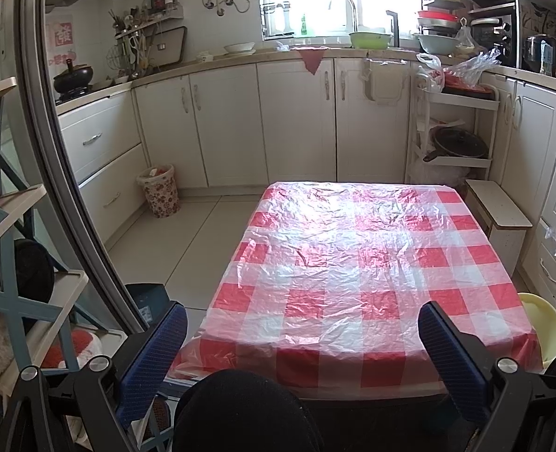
The 3D distance between the thin plastic sheet at [364, 265] and the floral bin at [159, 190] comes to 132.3cm.
The thin plastic sheet at [364, 265] lies at roughly 47.0cm from the camera.
The scene depth at point [131, 281] is 113.2cm.
From the viewpoint of this photo, the floral bin at [159, 190] is 148.9cm away.
Measured from the camera, the closer of point [145, 0] and point [508, 200] is point [508, 200].
